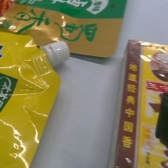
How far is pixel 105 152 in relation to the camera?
0.151 metres

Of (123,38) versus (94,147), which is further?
(123,38)

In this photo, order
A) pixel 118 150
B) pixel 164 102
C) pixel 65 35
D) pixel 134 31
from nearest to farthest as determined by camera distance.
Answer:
pixel 164 102 → pixel 118 150 → pixel 65 35 → pixel 134 31

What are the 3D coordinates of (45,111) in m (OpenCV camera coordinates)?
(-0.030, 0.021, 0.151)

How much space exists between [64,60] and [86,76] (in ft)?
0.084

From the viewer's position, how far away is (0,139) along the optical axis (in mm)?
131

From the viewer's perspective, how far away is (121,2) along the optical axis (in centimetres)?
24.8

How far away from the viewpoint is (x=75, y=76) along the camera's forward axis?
0.628ft

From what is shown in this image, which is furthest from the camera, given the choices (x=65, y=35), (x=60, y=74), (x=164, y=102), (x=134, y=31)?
(x=134, y=31)

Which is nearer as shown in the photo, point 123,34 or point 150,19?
point 123,34

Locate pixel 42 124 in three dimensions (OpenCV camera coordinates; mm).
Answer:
(-31, 30, 144)

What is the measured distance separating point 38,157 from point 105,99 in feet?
0.247

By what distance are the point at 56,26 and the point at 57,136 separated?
0.128 meters

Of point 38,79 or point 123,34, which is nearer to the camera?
point 38,79

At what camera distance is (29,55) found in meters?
0.172

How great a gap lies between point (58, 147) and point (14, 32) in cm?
13.9

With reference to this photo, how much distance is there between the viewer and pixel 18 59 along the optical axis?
16.8 centimetres

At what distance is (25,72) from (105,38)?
0.096 metres

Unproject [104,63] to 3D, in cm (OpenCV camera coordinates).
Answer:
(1.9, -2.0, 20.5)

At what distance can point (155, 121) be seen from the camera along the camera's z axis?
142mm

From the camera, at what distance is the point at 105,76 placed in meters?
0.196

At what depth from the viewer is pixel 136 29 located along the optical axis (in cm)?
24.2

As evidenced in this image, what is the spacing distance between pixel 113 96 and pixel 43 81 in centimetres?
6.2
